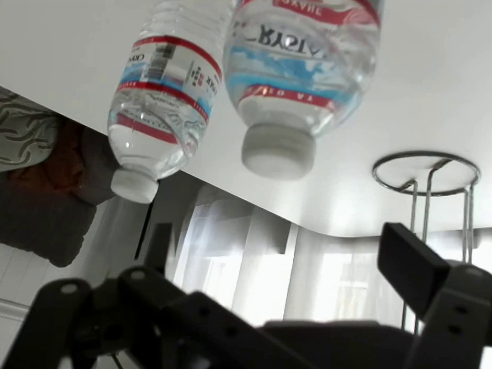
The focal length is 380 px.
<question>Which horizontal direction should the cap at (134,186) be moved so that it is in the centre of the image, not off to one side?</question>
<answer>right</answer>
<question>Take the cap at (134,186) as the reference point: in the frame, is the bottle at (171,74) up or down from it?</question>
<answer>up</answer>
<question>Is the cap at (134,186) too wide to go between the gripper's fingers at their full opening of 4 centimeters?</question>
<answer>no</answer>
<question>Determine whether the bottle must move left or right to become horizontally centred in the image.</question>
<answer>right</answer>
